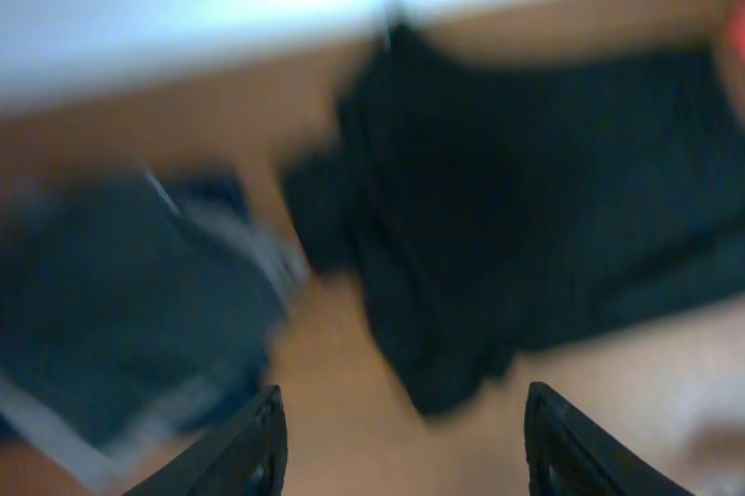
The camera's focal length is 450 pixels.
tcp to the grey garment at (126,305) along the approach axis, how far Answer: 26 cm
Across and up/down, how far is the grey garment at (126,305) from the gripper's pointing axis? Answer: left by 25 cm, then down by 15 cm
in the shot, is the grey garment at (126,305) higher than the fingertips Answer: yes
